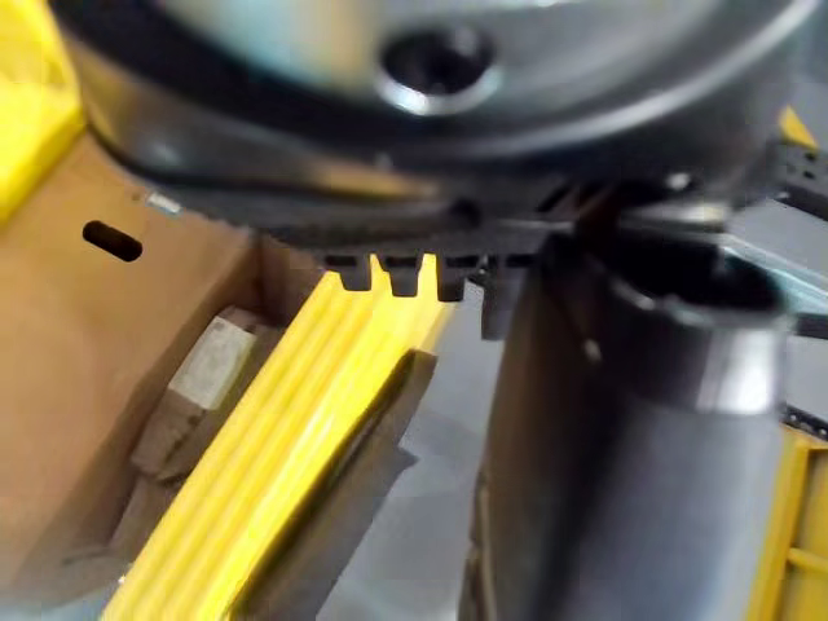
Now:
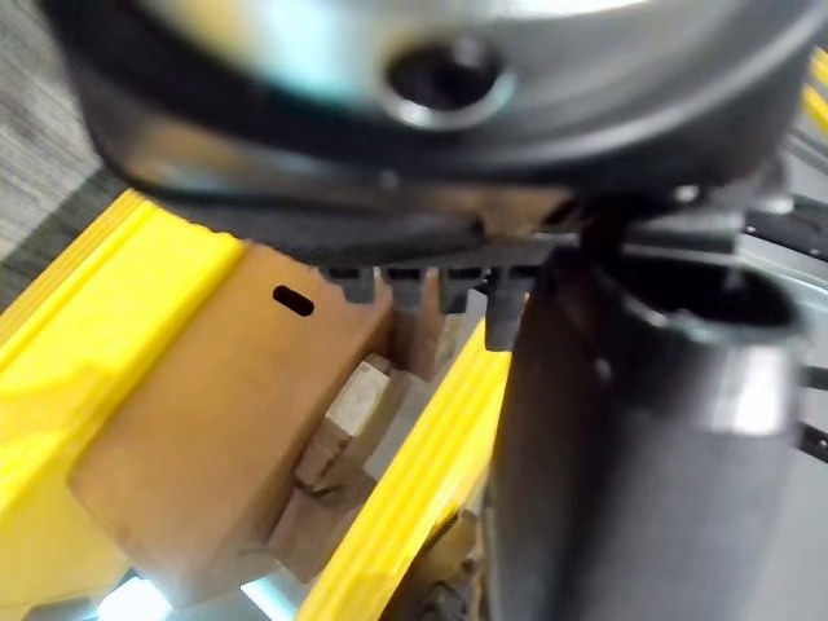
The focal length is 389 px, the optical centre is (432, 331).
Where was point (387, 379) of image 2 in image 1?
[251, 338]
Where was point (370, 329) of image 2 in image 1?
[224, 274]
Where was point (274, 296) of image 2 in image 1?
[85, 236]
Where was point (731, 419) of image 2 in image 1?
moved
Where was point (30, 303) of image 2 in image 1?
out of view
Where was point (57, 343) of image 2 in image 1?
out of view
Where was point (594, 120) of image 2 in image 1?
moved
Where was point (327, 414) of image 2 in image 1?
[171, 385]
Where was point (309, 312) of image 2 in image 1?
[136, 255]
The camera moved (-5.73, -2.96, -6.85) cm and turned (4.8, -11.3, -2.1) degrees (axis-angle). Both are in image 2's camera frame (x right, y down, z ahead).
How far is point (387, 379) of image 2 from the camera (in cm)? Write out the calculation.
Match in image 1: (251, 338)
Lens distortion: small
With the camera's turn undone = (251, 338) rotated by (-4.8, 11.3, 2.1) degrees = (336, 364)
Shift in x = 336 − 387 = -51 px
Pixels from centre = 336 − 432 = -96 px
Depth = (focal length × move right − pixels from centre × move ahead) ÷ shift = (389 × (-5.73) − (-96) × (-6.85)) ÷ (-51) = (-2228.97 − 657.6) ÷ (-51) = -2886.57 ÷ (-51) = 56.6 cm
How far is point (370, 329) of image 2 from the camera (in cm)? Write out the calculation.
Match in image 1: (224, 274)
Lens distortion: small
With the camera's turn undone = (224, 274) rotated by (-4.8, 11.3, 2.1) degrees = (317, 305)
Shift in x = 317 − 370 = -53 px
Pixels from centre = 317 − 432 = -115 px
Depth = (focal length × move right − pixels from centre × move ahead) ÷ shift = (389 × (-5.73) − (-115) × (-6.85)) ÷ (-53) = (-2228.97 − 787.75) ÷ (-53) = -3016.72 ÷ (-53) = 56.9 cm
